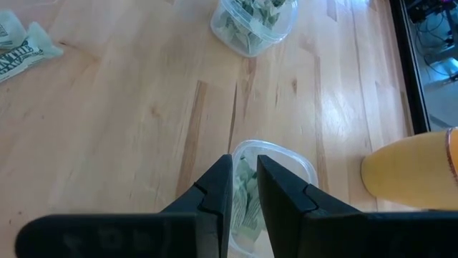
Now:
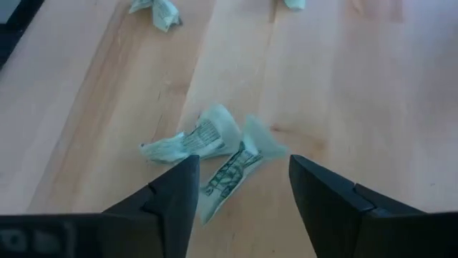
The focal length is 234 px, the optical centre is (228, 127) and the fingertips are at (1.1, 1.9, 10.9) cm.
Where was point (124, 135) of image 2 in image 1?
out of view
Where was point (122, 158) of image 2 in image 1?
out of view
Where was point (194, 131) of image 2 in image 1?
out of view
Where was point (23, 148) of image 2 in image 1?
out of view
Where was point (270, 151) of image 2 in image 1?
[50, 52]
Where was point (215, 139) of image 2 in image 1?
[2, 35]
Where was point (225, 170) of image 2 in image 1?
[5, 55]
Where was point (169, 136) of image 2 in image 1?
out of view
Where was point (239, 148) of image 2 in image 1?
[22, 44]
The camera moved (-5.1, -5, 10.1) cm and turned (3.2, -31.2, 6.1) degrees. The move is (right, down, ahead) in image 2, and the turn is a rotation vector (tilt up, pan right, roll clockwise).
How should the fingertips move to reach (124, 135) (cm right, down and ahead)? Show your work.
In image 1: out of view, so can't triangulate
Estimated depth ~ 14.2 cm
Right of the camera = (x - centre x) * depth / focal length = (124 - 228) * 14.2 / 234 = -6.3 cm
Down from the camera = (y - centre y) * depth / focal length = (135 - 127) * 14.2 / 234 = 0.5 cm
From the fingertips = (right, down, depth) - fingertips = (-6.3, 0.5, 14.2) - (1.1, 1.9, 10.9) = (-7.4, -1.4, 3.3) cm
Between the fingers? no
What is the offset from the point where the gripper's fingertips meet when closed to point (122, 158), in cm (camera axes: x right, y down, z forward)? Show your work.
In image 1: out of view, so can't triangulate
Estimated depth ~ 13.7 cm
Right of the camera = (x - centre x) * depth / focal length = (122 - 228) * 13.7 / 234 = -6.2 cm
Down from the camera = (y - centre y) * depth / focal length = (158 - 127) * 13.7 / 234 = 1.8 cm
From the fingertips = (right, down, depth) - fingertips = (-6.2, 1.8, 13.7) - (1.1, 1.9, 10.9) = (-7.3, -0.1, 2.8) cm
Between the fingers? no
